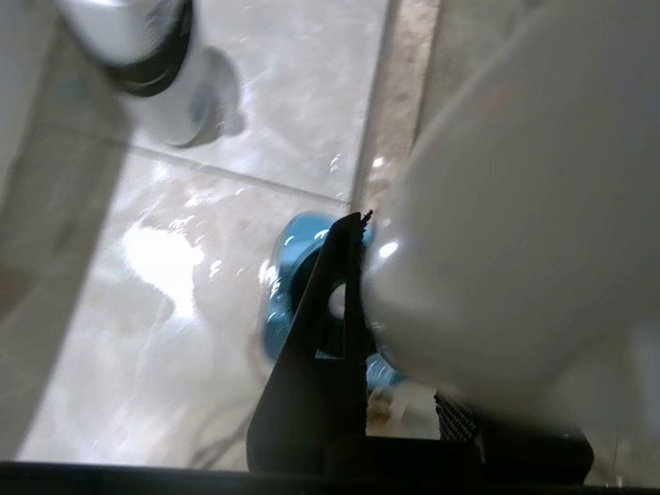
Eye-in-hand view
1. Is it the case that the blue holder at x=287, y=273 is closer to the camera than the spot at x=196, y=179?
Yes
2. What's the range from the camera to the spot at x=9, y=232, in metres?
It's roughly 0.403m from the lens.
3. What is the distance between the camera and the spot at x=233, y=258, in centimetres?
Around 43.6cm.
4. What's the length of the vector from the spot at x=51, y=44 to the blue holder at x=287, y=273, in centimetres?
Close to 33.3cm.
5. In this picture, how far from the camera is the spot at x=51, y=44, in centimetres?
41.6cm, roughly.
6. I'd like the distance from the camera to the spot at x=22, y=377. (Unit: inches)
Estimated at 15.7in.
